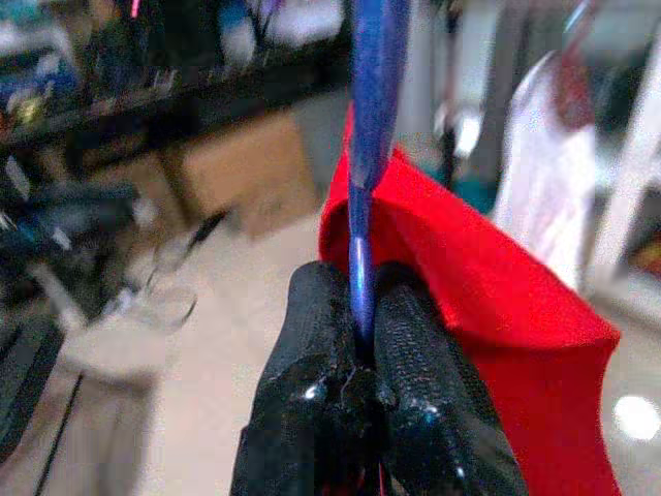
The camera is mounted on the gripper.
Quick sanity check: the point at x=434, y=327 more than 11 cm out from the camera? Answer yes or no.
=> no
Find the distance between the point at x=383, y=102 and the camera. Reply in plain English.
=> The point at x=383, y=102 appears at a camera distance of 6.5 cm.
For the point at x=414, y=312 and the point at x=637, y=226, whose distance to the camera is larger? Reply in plain English.
=> Of the point at x=414, y=312 and the point at x=637, y=226, the one sitting further away is the point at x=637, y=226.
Tell me the distance between the point at x=380, y=155 and the point at x=637, y=226. Reply in plain English.
=> From the point at x=380, y=155 to the point at x=637, y=226 it is 114.5 cm.
How far are the point at x=383, y=102 and the point at x=378, y=352 from each other? Reply in plain English.
=> The actual distance between the point at x=383, y=102 and the point at x=378, y=352 is close to 4.0 cm.
Depth estimate for the point at x=348, y=401, please. Reply in plain English.
=> Relative to the camera, the point at x=348, y=401 sits at a depth of 6.0 cm.
